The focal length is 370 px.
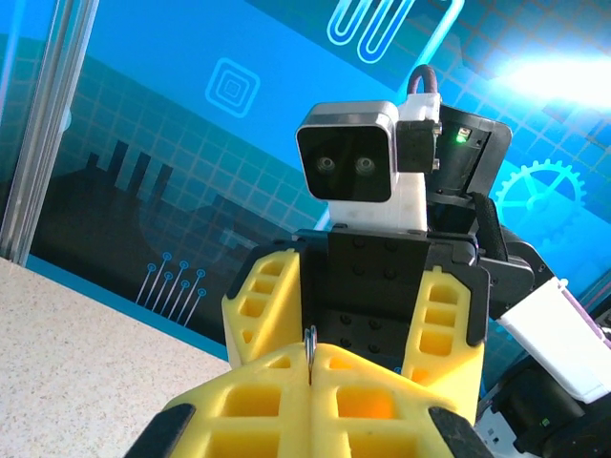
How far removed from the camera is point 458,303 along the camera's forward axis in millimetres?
140

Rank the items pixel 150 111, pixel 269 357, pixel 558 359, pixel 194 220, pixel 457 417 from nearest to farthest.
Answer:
pixel 457 417 < pixel 269 357 < pixel 558 359 < pixel 150 111 < pixel 194 220

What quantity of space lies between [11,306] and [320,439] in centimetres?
75.5

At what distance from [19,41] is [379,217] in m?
0.609

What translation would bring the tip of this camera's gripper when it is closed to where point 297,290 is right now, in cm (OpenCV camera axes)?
(-0.5, -0.5, 8.3)

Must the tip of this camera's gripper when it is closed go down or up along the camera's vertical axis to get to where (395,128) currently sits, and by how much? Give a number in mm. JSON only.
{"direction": "up", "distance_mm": 75}

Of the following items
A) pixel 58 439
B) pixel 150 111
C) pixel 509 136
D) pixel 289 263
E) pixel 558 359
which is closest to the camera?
pixel 289 263

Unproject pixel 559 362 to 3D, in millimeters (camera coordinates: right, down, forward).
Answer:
(219, 115, 316)

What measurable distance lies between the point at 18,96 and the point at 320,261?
0.618 m

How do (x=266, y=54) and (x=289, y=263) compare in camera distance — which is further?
(x=266, y=54)

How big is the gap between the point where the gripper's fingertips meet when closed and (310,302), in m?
0.104

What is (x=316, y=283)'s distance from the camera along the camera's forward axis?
200 millimetres

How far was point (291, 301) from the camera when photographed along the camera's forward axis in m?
0.170

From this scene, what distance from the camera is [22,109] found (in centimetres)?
58.4

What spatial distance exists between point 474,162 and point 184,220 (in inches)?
22.65

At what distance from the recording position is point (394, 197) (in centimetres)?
17.5

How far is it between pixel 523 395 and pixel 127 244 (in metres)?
0.686

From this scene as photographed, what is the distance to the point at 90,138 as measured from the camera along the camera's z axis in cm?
64.9

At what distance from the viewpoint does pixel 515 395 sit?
1.328 ft

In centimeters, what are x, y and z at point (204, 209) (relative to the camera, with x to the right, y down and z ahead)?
(-18.7, -3.5, 68.9)

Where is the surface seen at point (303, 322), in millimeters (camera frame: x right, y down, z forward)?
(-1, 48, 188)

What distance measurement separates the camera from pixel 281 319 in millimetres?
158

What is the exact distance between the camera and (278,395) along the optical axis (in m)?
0.070

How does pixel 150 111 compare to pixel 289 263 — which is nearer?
pixel 289 263

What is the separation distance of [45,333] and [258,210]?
407 millimetres

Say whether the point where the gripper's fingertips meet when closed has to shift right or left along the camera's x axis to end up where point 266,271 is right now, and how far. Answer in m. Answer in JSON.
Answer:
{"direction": "left", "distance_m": 0.020}

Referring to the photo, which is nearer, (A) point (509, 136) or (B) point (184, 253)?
(A) point (509, 136)
